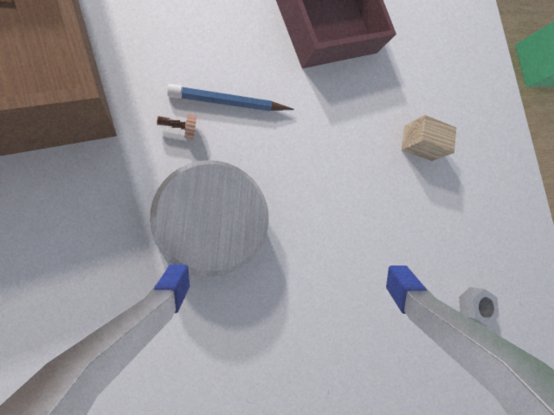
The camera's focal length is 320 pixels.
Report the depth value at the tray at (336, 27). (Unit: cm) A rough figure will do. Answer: 32
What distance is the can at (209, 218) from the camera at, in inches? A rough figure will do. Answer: 9
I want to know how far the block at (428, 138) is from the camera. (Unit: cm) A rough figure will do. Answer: 31
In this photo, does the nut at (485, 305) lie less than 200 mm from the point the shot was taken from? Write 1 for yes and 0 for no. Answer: 0
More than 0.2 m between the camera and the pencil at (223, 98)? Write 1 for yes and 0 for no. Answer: 1
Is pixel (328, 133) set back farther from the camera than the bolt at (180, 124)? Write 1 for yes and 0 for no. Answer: 1
